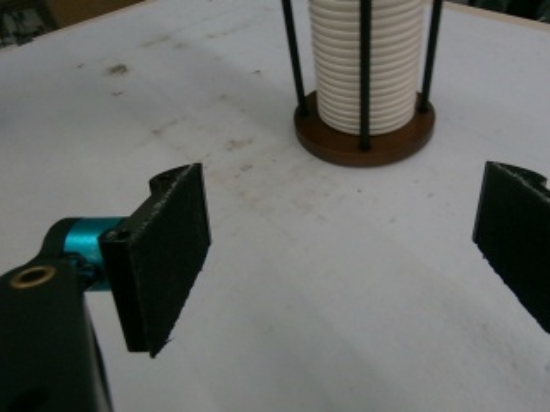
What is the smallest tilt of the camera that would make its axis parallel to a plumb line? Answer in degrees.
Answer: 45 degrees.
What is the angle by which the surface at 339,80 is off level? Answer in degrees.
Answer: 90 degrees.
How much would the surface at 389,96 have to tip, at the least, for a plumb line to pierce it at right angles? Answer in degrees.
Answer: 87 degrees.
